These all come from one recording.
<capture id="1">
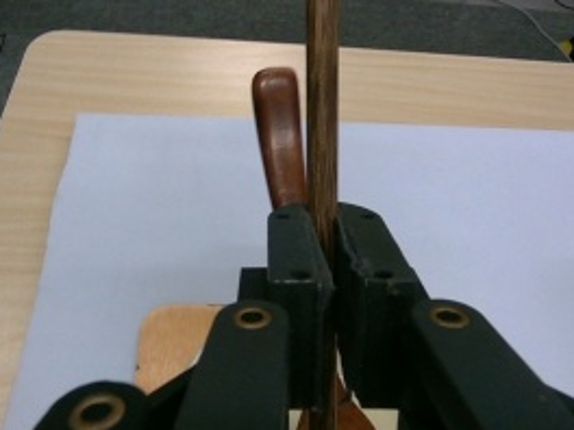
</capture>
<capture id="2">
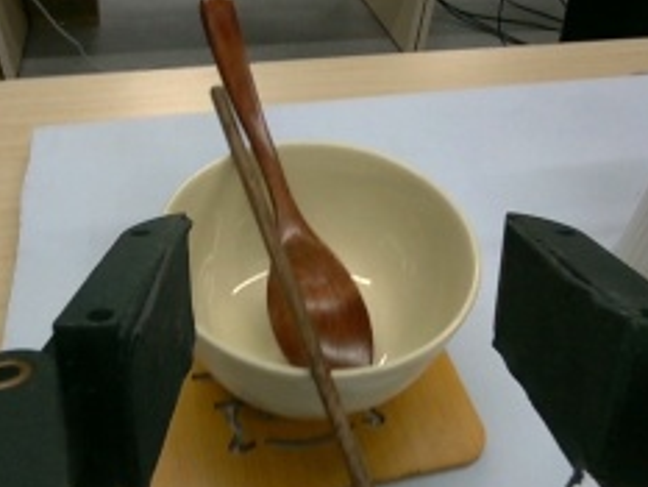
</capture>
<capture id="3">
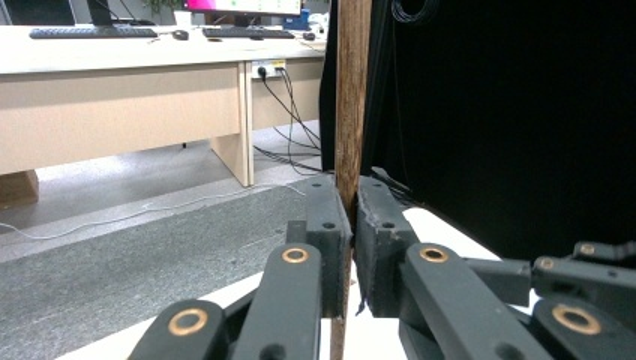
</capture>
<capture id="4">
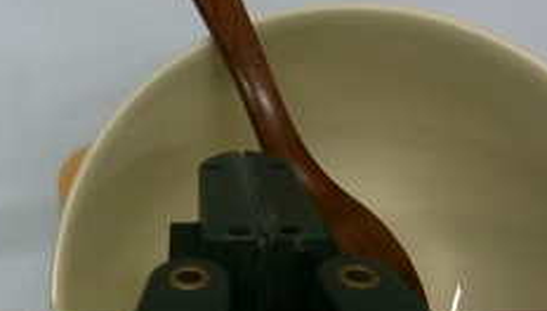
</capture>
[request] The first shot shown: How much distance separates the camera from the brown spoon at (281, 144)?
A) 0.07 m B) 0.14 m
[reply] B) 0.14 m
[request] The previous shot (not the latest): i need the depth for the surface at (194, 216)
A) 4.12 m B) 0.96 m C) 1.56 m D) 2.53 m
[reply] C) 1.56 m
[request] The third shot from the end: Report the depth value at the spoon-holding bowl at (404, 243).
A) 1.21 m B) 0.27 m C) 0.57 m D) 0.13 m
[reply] B) 0.27 m
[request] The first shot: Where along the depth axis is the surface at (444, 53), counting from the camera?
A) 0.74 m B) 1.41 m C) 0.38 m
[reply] B) 1.41 m
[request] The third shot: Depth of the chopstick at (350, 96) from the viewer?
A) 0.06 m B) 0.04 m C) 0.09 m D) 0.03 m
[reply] C) 0.09 m
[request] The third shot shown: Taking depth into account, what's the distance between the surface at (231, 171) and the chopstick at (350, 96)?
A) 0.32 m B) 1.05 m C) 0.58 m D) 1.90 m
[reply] D) 1.90 m
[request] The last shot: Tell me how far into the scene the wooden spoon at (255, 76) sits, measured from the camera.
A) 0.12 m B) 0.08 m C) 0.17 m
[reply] A) 0.12 m
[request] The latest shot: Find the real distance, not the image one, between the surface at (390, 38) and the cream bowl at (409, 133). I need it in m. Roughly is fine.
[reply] 0.03 m.
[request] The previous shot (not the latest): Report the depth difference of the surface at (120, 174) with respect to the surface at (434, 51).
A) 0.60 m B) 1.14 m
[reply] A) 0.60 m
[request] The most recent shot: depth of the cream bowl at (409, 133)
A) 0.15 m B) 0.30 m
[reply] A) 0.15 m
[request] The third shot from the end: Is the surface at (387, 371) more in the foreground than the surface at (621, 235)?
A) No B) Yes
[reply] B) Yes
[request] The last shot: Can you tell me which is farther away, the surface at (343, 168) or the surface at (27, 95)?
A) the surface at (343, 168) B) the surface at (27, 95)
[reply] B) the surface at (27, 95)
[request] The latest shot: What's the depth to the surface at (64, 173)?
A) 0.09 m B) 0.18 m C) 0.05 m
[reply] B) 0.18 m
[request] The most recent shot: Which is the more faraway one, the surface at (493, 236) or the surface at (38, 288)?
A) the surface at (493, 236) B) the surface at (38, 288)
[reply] B) the surface at (38, 288)
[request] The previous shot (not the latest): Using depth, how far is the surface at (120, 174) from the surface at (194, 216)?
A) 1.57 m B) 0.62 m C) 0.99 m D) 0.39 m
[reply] B) 0.62 m
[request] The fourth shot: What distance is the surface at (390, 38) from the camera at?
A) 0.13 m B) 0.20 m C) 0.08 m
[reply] A) 0.13 m
